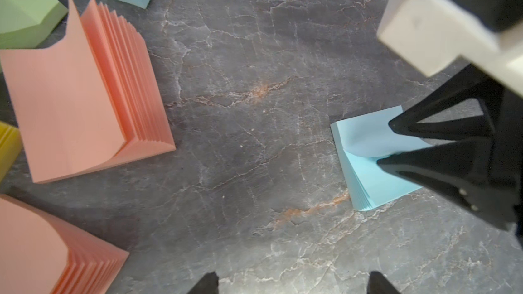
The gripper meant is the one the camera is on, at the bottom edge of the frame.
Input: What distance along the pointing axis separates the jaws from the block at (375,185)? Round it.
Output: Roughly 9 centimetres
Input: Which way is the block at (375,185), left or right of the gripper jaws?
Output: Right
